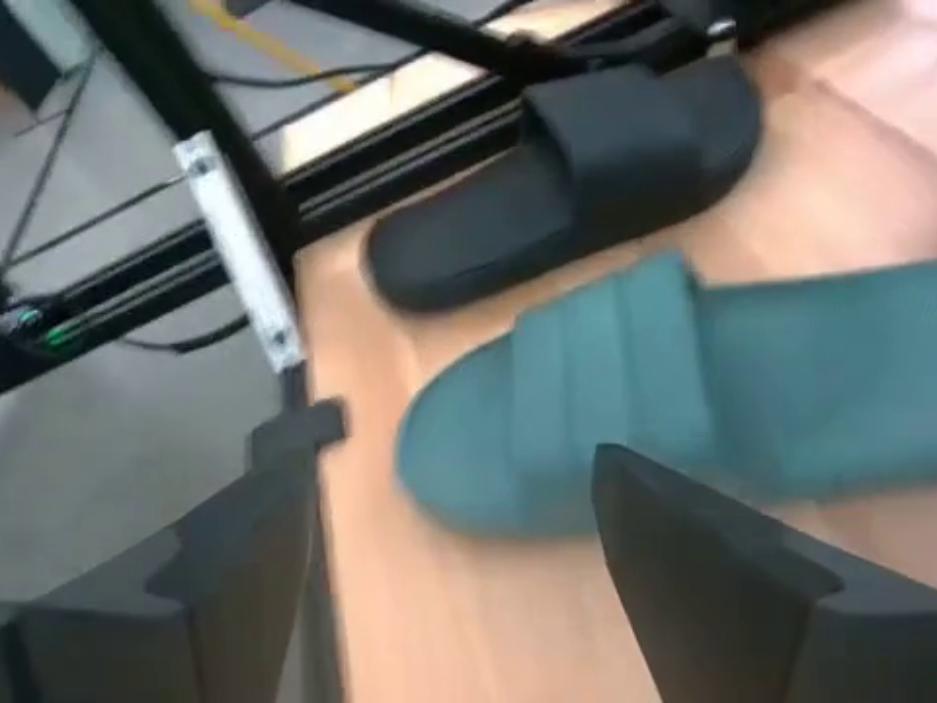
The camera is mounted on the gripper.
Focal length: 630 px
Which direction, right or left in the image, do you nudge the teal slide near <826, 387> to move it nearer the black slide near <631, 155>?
Left

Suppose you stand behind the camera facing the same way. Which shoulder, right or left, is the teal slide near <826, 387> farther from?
Left

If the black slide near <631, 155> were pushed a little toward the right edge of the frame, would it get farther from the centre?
Yes

